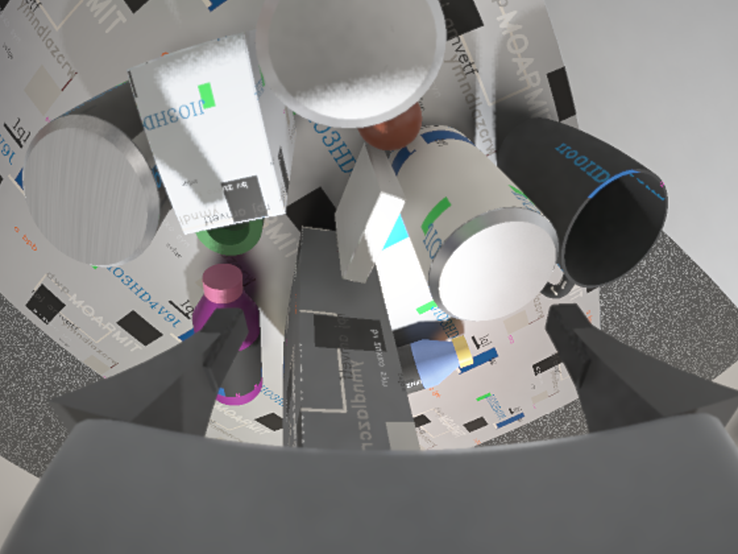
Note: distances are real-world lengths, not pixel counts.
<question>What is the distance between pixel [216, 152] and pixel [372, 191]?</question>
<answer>0.092 m</answer>
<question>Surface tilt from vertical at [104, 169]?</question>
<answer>90°</answer>
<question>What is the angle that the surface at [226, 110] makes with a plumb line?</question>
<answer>90°</answer>
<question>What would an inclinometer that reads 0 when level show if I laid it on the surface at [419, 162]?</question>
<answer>90°</answer>
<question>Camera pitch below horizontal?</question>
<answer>50°</answer>
